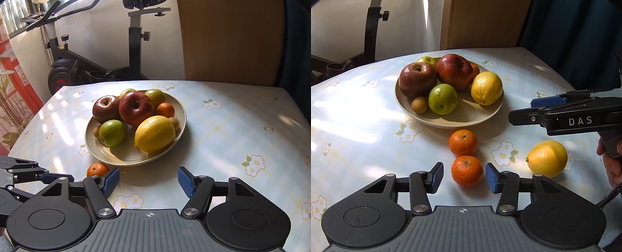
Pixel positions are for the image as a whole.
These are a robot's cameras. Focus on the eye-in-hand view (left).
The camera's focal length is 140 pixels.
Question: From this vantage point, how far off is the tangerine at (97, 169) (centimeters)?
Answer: 21 centimeters

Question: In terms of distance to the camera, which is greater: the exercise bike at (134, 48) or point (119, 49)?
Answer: point (119, 49)

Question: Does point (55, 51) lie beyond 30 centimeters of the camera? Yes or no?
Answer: yes

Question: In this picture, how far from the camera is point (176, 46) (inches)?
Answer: 34 inches

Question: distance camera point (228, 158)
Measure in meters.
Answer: 0.21 meters

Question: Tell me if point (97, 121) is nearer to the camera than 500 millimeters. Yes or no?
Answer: yes

